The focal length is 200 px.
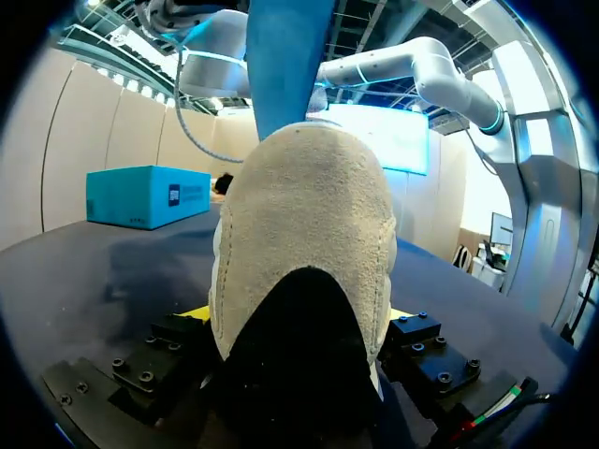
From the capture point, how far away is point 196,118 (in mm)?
2105

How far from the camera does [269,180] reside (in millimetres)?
61

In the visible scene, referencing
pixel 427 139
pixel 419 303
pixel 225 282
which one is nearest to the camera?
pixel 225 282

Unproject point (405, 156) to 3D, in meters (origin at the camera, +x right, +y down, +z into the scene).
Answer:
(1.033, -0.694, 1.606)

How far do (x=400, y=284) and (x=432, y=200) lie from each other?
8.008 ft

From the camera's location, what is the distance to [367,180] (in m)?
0.06

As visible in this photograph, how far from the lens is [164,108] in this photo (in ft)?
5.47

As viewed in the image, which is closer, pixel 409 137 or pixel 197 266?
pixel 197 266

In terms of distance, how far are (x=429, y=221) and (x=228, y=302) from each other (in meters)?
2.66

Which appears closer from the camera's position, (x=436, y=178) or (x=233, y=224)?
(x=233, y=224)

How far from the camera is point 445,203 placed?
6.888 ft

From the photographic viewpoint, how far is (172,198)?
16.68 inches

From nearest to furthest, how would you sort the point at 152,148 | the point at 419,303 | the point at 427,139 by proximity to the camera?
the point at 419,303 → the point at 427,139 → the point at 152,148

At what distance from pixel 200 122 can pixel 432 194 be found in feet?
10.49

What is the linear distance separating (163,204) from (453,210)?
3.08 m

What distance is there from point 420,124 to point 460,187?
137.0 cm

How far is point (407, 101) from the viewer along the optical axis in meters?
2.57

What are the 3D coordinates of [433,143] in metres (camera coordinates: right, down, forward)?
(1.708, -1.074, 1.887)

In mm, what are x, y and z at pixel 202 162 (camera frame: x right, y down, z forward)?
(-1319, -924, 2407)

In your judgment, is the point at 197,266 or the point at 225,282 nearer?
the point at 225,282

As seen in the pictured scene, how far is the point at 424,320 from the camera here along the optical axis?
69mm

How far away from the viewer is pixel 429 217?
2.10 metres

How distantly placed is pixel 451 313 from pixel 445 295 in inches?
2.00
